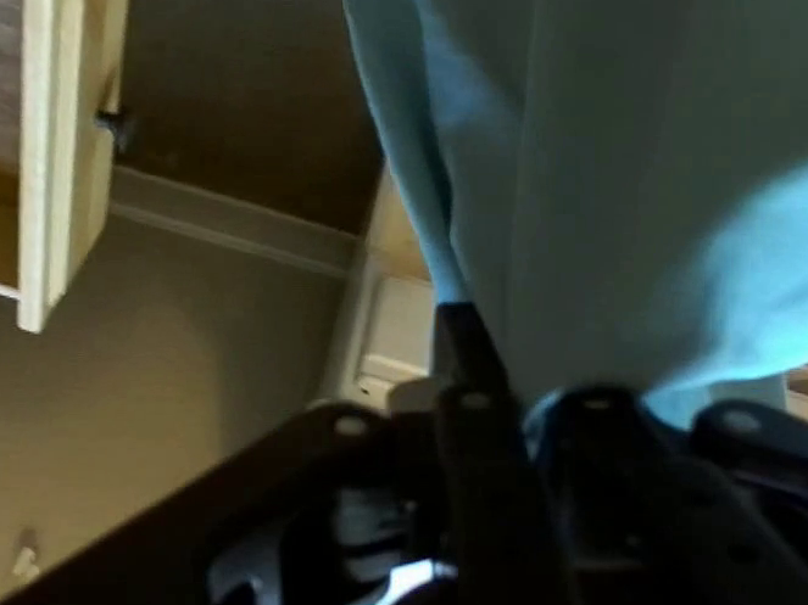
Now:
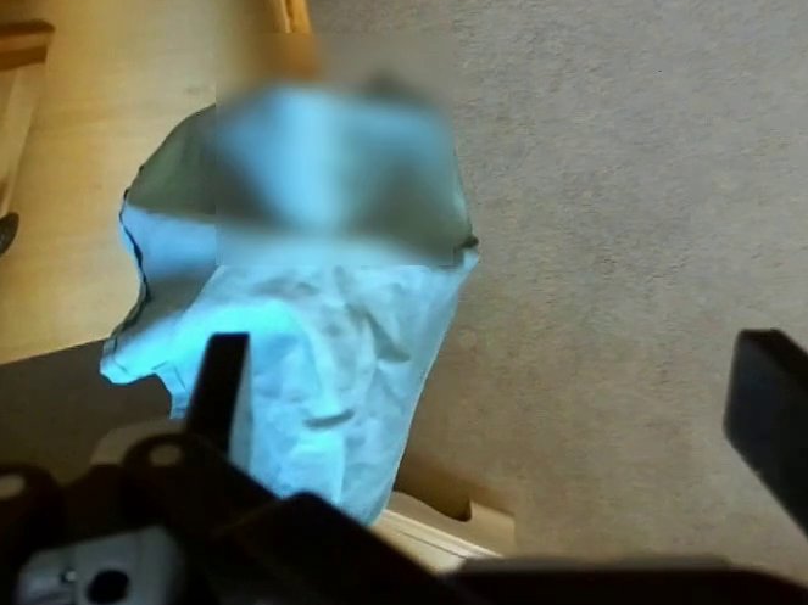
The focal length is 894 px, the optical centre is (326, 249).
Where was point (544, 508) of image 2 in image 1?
hidden
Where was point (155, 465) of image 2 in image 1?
on the gripper
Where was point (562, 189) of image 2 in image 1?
out of view
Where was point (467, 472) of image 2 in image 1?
hidden
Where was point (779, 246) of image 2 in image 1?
out of view
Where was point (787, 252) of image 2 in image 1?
out of view
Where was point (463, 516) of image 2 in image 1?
hidden
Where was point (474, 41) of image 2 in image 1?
out of view
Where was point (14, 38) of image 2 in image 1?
out of view
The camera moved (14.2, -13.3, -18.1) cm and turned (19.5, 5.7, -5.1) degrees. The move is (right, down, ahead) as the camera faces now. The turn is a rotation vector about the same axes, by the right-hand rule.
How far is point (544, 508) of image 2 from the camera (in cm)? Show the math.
Same point in image 1: hidden, so can't triangulate
Depth by eye ≈ 133.1 cm
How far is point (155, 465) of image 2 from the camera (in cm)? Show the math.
Same point in image 1: it moves with the camera, so can't triangulate
Depth by eye ≈ 11.1 cm
